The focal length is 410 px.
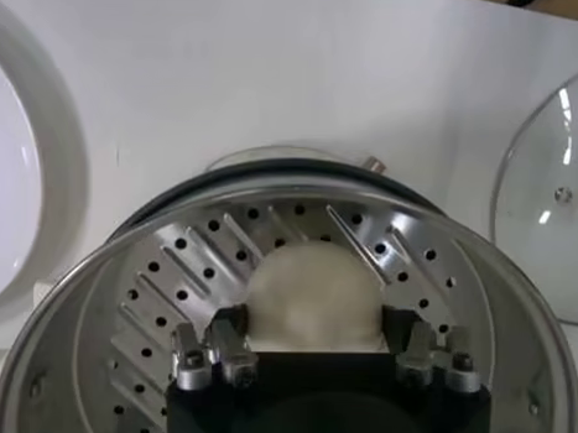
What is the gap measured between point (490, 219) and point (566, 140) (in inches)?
4.16

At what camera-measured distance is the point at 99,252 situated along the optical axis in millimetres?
186

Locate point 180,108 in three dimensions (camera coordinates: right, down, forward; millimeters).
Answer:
(-97, -97, 369)

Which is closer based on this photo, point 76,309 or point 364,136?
point 76,309

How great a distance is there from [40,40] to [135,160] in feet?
0.40

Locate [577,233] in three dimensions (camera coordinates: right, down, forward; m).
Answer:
(0.307, 0.018, 0.429)

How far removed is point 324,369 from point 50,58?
13.68 inches

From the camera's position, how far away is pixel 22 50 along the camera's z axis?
346 mm

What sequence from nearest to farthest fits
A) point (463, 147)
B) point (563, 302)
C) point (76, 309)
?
1. point (76, 309)
2. point (463, 147)
3. point (563, 302)

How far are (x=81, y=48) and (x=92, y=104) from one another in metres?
0.05

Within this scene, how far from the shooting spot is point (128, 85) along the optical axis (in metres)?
0.36

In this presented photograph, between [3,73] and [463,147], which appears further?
[463,147]

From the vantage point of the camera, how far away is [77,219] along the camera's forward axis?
388 millimetres

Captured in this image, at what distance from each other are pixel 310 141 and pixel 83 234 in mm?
232

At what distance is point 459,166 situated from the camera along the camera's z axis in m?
0.40

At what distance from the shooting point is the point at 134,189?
38.5 cm

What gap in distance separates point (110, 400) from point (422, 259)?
8.92 inches

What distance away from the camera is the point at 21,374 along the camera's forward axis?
0.19 meters

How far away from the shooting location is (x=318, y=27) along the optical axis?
0.36 m

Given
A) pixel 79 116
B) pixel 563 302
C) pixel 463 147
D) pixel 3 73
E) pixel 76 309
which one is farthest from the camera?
pixel 563 302

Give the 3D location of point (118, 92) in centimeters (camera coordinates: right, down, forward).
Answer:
(-14.9, -10.9, 36.1)

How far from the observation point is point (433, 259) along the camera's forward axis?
0.843 ft

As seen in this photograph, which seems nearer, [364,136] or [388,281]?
[388,281]
